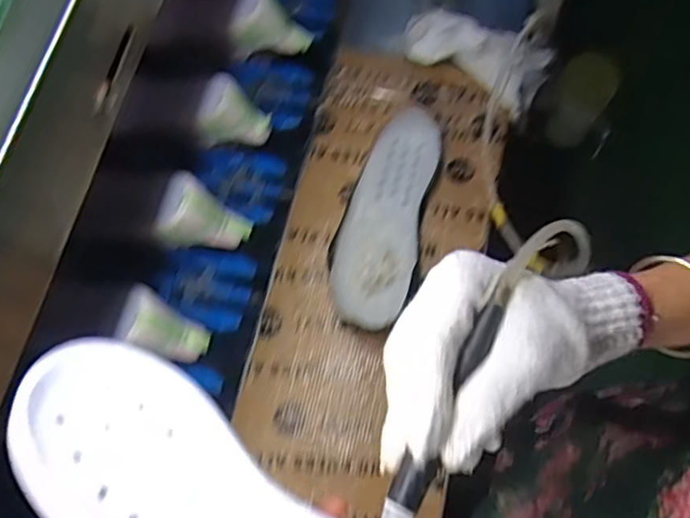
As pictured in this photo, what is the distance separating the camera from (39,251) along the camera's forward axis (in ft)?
2.268

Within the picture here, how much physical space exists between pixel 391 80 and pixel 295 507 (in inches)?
23.25

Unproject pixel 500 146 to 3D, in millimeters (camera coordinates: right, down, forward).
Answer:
(184, -133, 726)

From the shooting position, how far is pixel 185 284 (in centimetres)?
74.4

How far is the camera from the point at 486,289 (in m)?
0.288

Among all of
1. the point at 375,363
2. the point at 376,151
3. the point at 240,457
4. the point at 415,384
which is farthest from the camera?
the point at 376,151

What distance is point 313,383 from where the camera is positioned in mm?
654

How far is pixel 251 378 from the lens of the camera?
666 mm

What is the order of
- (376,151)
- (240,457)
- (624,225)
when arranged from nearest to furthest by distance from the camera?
1. (240,457)
2. (376,151)
3. (624,225)

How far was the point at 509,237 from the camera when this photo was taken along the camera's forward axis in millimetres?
612

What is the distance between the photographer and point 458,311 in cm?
27.8

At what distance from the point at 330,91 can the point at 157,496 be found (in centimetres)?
57.0

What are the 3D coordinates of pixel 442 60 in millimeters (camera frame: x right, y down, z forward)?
(119, -242, 755)

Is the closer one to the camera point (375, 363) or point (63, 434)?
point (63, 434)

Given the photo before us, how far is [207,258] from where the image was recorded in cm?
75.1

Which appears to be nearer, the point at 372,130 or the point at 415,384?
the point at 415,384

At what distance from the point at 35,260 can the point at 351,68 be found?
0.432 m

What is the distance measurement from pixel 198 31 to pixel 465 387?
65.4cm

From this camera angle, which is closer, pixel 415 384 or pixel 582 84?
pixel 415 384

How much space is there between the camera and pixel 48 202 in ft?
2.234

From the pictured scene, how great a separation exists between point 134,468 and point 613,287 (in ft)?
0.858

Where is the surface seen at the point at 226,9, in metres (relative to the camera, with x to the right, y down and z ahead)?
(-0.150, -0.316, 0.799)

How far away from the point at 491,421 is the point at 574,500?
0.792 feet
